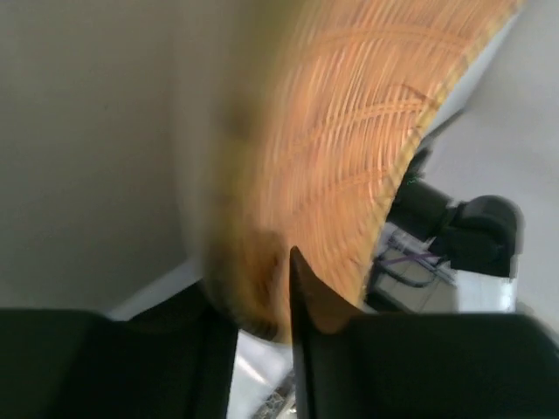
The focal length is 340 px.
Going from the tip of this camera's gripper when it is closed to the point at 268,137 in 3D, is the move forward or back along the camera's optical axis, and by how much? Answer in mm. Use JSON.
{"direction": "back", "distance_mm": 28}

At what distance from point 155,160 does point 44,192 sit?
0.095ft

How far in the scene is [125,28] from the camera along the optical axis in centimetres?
6.8

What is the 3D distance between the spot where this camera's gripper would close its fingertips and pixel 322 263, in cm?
4.5

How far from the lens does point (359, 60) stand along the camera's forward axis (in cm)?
14.7

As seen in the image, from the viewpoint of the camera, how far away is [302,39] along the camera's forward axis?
0.115m

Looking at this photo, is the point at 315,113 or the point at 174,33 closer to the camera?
the point at 174,33

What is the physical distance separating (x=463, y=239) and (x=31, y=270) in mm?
376

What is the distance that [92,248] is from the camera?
0.094m

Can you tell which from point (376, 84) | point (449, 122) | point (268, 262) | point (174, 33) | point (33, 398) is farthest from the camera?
point (449, 122)

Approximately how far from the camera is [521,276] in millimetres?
662

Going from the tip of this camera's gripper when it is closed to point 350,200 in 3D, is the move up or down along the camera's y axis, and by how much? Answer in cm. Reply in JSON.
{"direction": "up", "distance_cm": 2.3}

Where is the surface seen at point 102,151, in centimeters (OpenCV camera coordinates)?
(-4.2, -1.4, 8.0)

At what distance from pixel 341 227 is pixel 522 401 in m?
0.162

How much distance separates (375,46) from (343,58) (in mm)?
22

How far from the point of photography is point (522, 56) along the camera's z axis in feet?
1.715

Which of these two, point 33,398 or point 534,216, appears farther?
point 534,216

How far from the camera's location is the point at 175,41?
3.13 inches

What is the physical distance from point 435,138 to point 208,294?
1.644 ft

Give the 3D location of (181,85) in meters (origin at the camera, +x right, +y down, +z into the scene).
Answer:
(-0.025, -0.033, 0.088)

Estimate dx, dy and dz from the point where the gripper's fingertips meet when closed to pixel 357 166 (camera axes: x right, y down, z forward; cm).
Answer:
(4.8, -4.1, 3.4)

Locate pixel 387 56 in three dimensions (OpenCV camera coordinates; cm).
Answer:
(5.0, -7.3, 15.9)

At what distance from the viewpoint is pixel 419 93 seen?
183mm

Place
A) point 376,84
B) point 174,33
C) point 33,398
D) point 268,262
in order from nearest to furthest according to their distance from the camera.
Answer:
1. point 33,398
2. point 174,33
3. point 268,262
4. point 376,84

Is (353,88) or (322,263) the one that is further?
(322,263)

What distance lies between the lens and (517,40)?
20.39 inches

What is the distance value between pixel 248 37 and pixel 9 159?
2.64 inches
